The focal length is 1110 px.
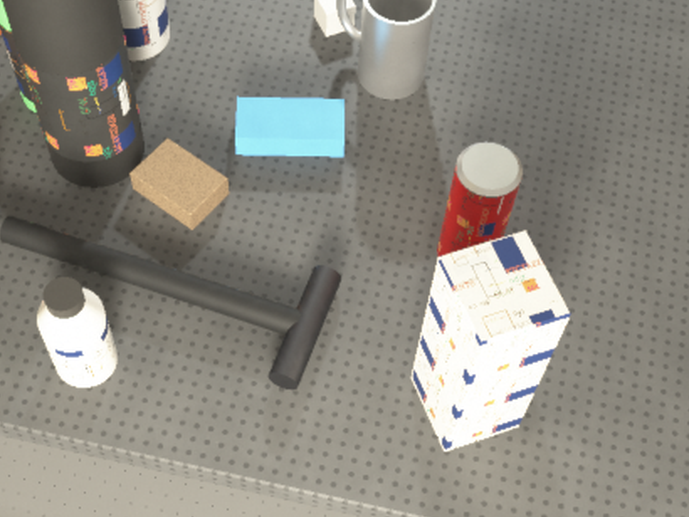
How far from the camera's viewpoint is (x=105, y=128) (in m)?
0.96

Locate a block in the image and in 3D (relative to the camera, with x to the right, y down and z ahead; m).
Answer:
(289, 126), at (-0.051, -0.122, 1.040)

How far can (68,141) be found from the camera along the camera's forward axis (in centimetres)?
97.0

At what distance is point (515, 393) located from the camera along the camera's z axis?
847mm

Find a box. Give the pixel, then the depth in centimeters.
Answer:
(180,183), 100.1 centimeters

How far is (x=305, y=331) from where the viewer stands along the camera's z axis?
3.045 feet

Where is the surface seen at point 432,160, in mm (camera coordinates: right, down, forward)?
(83, -92, 1059)

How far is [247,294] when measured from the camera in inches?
37.29

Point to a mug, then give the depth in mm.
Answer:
(390, 42), 1028 mm

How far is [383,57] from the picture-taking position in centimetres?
104.7

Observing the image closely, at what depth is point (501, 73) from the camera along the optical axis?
1.12m

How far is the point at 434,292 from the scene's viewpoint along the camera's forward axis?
805mm

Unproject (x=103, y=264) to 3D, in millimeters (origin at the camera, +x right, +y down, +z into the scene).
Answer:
(-209, 5, 958)
